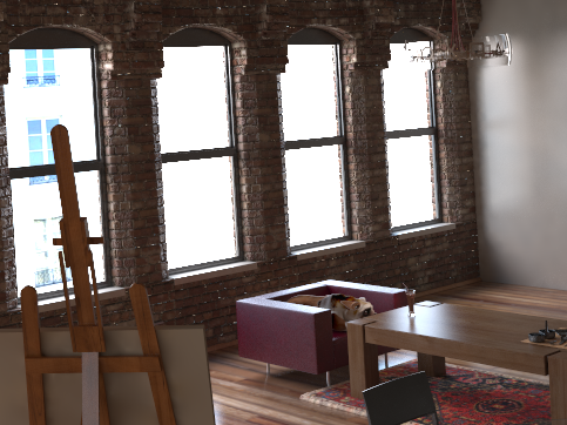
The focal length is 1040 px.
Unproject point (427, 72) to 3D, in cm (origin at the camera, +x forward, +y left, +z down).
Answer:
(1146, -158, -154)

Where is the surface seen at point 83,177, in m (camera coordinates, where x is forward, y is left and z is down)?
(8.40, 1.63, -0.28)

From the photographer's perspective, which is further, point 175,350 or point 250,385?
point 250,385

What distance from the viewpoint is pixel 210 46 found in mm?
9295

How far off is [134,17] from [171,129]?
3.92 ft

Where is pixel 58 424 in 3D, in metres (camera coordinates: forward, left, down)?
(3.03, 0.65, 0.61)

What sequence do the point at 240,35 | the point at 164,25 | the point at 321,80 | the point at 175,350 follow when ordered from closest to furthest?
the point at 175,350 → the point at 164,25 → the point at 240,35 → the point at 321,80

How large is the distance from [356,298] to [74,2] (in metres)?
3.18

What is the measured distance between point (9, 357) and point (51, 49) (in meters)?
5.57

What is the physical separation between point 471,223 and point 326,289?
11.5 feet

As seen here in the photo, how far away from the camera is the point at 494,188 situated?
11592 millimetres

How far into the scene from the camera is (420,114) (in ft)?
37.4

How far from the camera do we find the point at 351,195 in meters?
10.6

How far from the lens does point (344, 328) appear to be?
8.03 m

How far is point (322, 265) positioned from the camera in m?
10.1

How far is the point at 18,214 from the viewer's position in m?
8.00

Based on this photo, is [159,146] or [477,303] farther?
[477,303]

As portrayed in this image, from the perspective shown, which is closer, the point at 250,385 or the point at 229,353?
the point at 250,385

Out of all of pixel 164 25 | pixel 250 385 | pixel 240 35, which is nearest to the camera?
pixel 250 385

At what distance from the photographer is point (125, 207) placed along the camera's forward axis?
8526mm

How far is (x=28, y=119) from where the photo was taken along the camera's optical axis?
317 inches

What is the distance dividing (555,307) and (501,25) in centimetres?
305

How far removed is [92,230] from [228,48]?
2.16m
